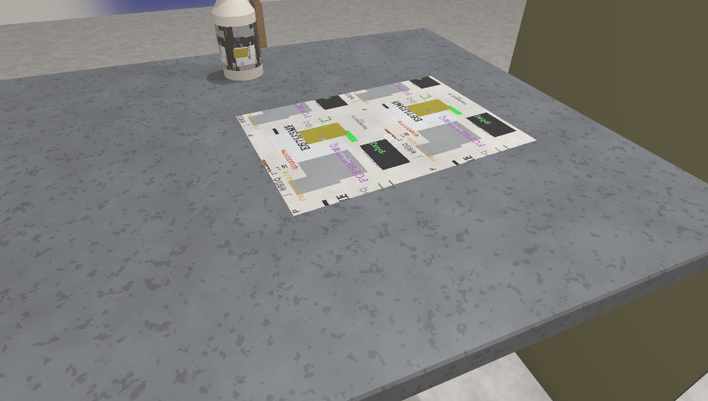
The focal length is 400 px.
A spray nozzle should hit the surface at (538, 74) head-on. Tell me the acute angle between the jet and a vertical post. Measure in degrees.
90
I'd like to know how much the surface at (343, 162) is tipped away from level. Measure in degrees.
0
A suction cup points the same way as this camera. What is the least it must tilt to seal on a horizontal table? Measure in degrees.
51
